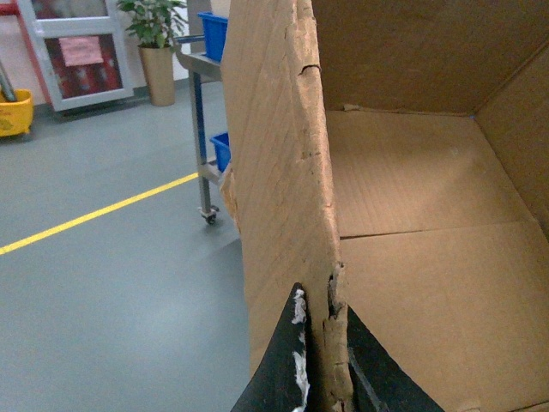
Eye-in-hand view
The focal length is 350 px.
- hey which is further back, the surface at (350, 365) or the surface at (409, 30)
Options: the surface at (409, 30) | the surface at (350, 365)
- the surface at (409, 30)
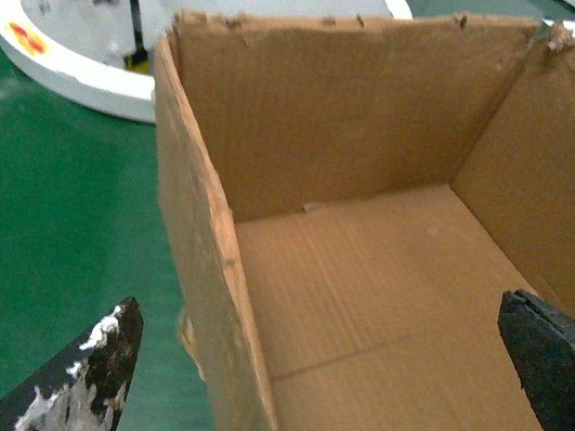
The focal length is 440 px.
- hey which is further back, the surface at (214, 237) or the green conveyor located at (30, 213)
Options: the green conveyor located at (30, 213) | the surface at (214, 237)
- the green conveyor located at (30, 213)
